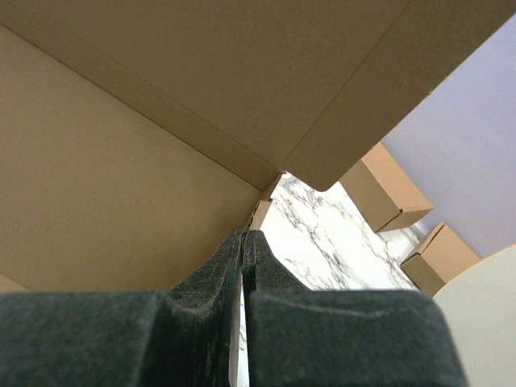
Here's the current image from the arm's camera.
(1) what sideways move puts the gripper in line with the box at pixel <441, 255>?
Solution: 25.1 cm to the right
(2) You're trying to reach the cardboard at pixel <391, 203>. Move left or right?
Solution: right
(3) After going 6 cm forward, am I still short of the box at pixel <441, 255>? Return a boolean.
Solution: true
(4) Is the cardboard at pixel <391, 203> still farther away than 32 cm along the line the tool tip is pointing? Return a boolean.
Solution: false
